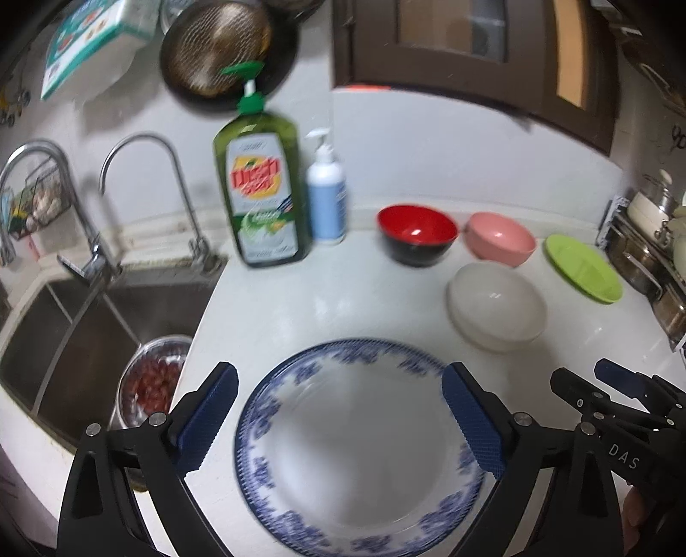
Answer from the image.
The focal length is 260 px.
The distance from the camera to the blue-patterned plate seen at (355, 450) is 198 mm.
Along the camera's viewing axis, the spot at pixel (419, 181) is 418 mm out.
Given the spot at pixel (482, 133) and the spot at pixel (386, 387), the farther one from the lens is the spot at pixel (482, 133).
